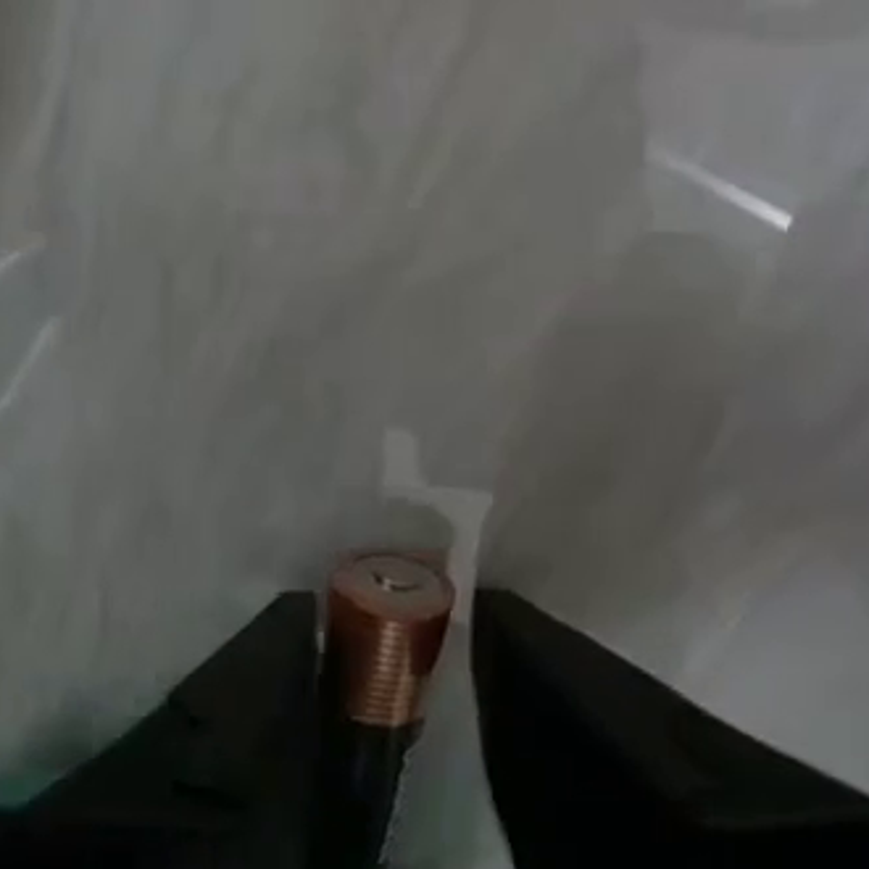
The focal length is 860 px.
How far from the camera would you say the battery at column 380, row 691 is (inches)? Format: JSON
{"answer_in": 3.8}
